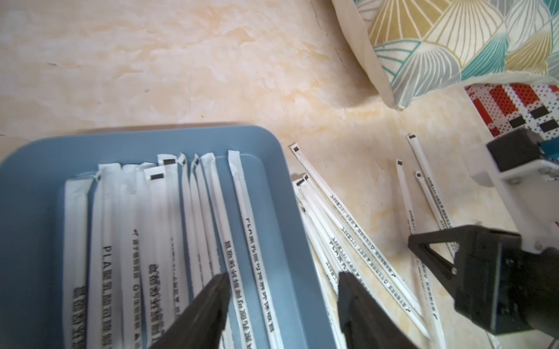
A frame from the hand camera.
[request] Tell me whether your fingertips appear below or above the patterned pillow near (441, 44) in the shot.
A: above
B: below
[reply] B
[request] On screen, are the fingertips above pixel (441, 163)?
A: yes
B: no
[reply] B
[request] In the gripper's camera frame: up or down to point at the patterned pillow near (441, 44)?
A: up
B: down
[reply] A
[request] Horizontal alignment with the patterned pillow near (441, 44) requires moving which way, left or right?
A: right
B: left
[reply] A
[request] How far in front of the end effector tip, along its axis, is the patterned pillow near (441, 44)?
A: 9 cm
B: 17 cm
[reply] B
